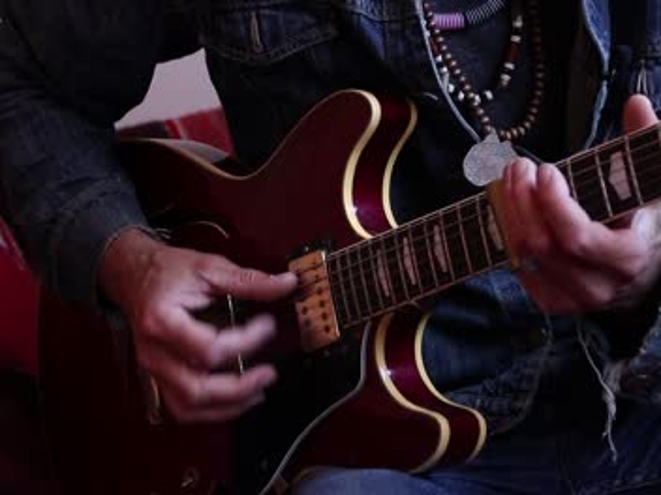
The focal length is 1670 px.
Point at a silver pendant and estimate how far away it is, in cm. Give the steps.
Location: (487, 160)
Edge pixels: (468, 179), (507, 141)
Size in pixels = sqrt((507 - 468)^2 + (179 - 141)^2) = 54 px
Physical size ≈ 3.6 cm
Depth = focal length * physical size / size in pixels = 1670 * 3.6 / 54 = 111.3 cm
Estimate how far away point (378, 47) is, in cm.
111.9
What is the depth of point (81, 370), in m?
1.232
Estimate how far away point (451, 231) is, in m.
1.018
